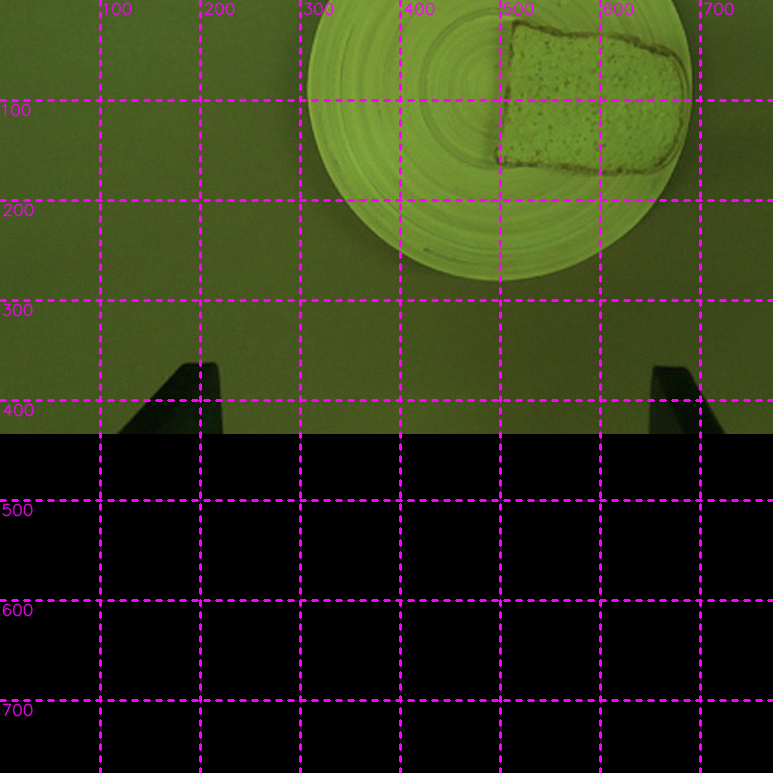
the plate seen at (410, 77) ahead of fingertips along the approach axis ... 42.9 centimeters
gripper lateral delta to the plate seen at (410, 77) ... left 4.7 centimeters
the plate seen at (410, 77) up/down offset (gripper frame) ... up 7.0 centimeters
